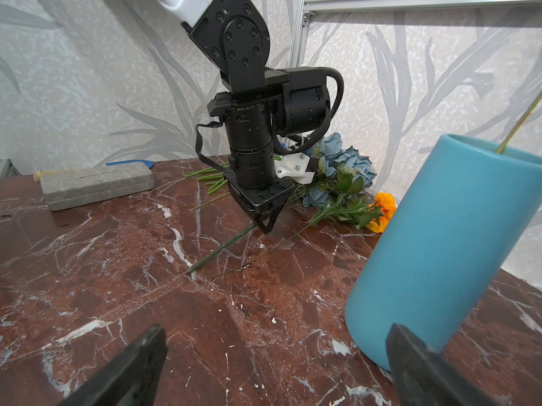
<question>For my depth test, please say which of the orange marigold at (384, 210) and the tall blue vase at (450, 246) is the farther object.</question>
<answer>the orange marigold</answer>
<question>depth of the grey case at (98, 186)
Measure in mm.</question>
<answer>404 mm</answer>
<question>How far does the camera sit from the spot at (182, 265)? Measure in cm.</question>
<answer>32.1 cm</answer>
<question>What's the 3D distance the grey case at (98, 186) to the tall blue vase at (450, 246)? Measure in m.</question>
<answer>0.499 m</answer>
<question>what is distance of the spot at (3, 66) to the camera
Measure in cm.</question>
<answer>43.6 cm</answer>
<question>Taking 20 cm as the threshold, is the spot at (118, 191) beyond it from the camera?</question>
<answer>yes</answer>
